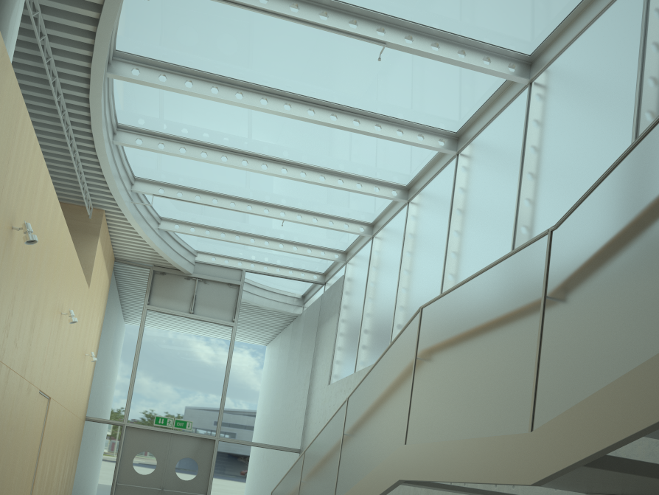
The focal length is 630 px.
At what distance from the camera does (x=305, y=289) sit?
15.1 m

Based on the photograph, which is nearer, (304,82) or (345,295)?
(304,82)

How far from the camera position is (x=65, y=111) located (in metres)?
8.33

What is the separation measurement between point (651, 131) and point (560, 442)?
1.28 metres

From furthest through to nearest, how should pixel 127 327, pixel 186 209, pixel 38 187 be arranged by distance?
1. pixel 127 327
2. pixel 186 209
3. pixel 38 187

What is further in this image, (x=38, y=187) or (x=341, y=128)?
(x=341, y=128)

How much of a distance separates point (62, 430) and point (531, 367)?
9.07 metres

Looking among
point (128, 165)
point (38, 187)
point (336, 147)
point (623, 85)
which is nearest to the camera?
point (623, 85)

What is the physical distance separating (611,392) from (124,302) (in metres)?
12.8

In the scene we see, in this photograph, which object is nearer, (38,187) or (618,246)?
(618,246)

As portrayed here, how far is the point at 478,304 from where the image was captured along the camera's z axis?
3.69 metres

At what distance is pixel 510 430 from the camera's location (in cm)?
297

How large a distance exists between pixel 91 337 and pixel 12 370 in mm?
5956

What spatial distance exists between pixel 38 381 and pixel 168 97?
3.96 m

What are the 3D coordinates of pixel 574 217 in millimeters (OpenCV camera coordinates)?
(1124, -125, 3007)

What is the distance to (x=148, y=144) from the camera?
31.9 feet

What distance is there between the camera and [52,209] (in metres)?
7.30

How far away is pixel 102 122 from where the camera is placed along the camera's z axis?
8.45 meters

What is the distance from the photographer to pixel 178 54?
7993 millimetres

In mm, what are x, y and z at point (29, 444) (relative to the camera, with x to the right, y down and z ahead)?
(-3809, 2424, 7596)

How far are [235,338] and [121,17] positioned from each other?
26.4 feet

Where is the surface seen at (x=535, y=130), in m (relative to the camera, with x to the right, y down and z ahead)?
(2.15, -1.16, 7.08)

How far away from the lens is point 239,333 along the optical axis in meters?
14.3
